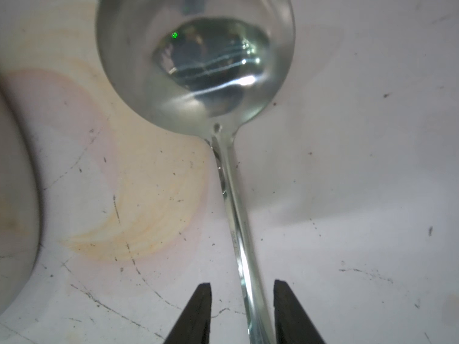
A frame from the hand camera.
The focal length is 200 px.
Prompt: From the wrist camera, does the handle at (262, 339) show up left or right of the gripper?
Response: Easy: right.

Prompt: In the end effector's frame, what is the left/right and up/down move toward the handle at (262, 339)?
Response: It's 1.4 cm to the right and 6.8 cm down.

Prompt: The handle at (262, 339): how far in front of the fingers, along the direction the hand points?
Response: Roughly 1.7 cm ahead of the tips.

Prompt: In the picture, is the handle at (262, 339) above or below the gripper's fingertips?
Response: The handle at (262, 339) appears below the gripper's fingertips in the picture.

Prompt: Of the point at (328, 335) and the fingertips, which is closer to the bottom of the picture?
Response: The point at (328, 335) is closer to the bottom edge than the fingertips.

